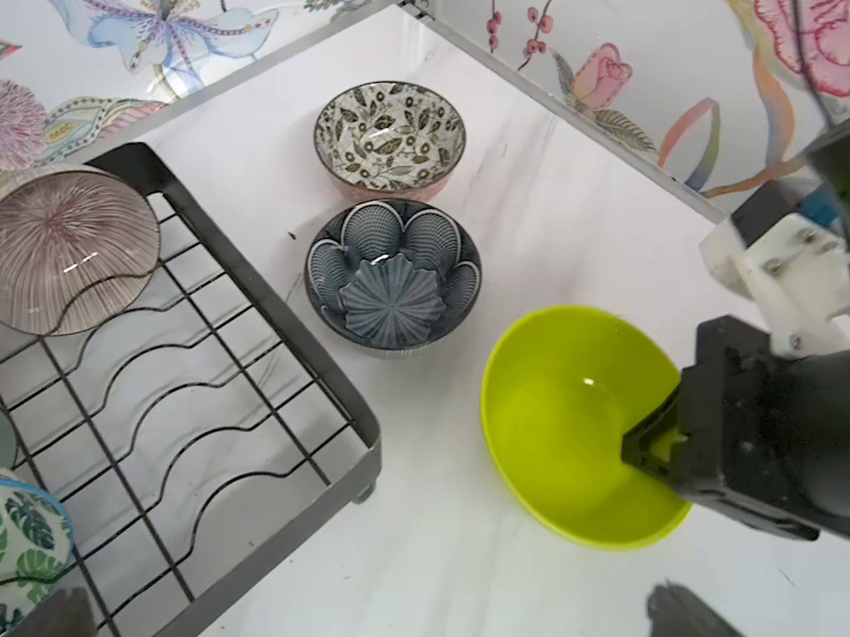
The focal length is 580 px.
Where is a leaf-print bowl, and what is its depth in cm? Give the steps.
Position in the image: (388, 135)
Opposite edges: (313, 140), (465, 140)
Apparent size = 465 − 313 = 152 px
True size ≈ 12.0 cm
Depth = focal length × true size / apparent size = 580 × 12.0 / 152 = 45.8 cm
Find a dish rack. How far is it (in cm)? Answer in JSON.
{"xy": [200, 431], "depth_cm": 35.7}
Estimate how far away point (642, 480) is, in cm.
30.8
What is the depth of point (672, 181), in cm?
56.8
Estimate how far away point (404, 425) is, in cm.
38.1
